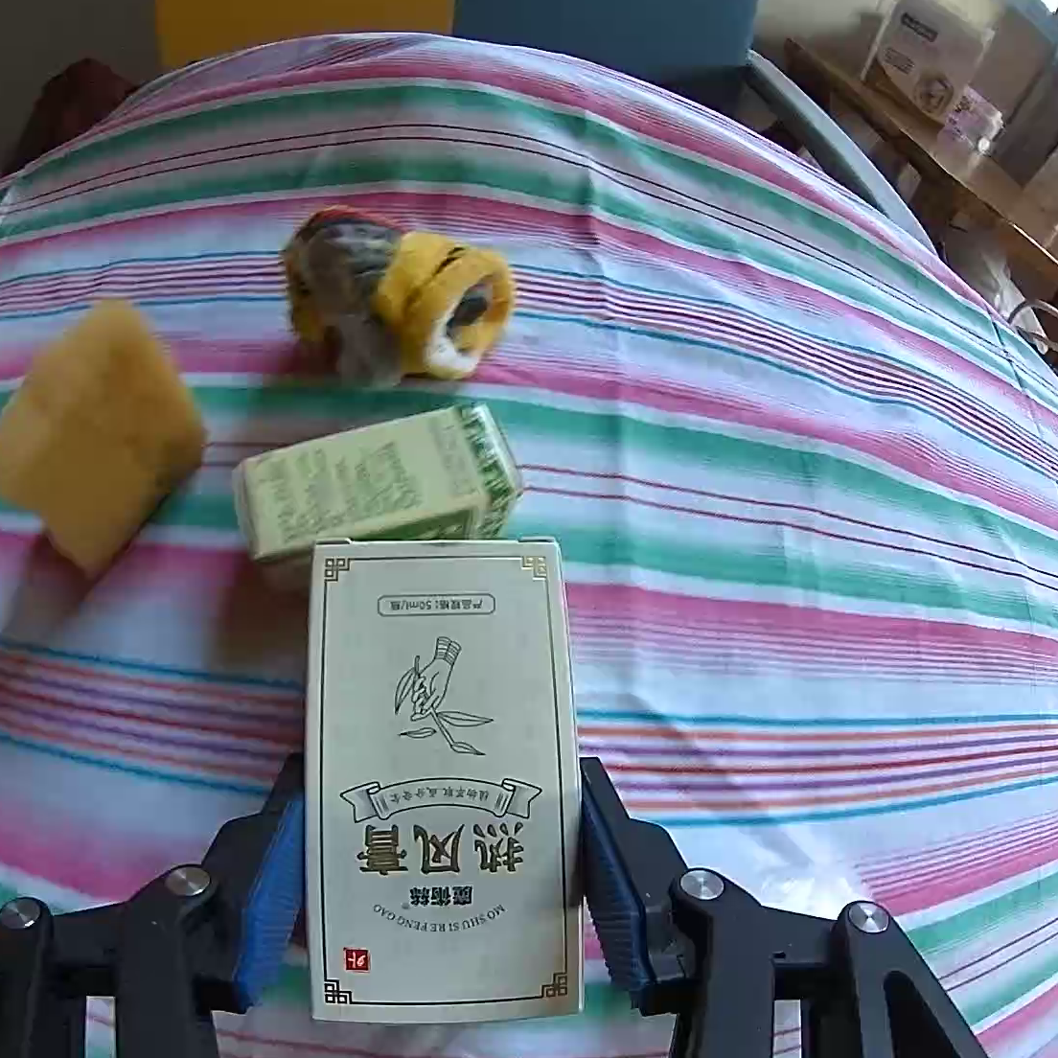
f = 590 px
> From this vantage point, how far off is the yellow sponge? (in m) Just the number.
0.127
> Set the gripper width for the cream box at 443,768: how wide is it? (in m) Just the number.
0.053
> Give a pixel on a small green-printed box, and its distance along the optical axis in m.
380,494, 0.146 m
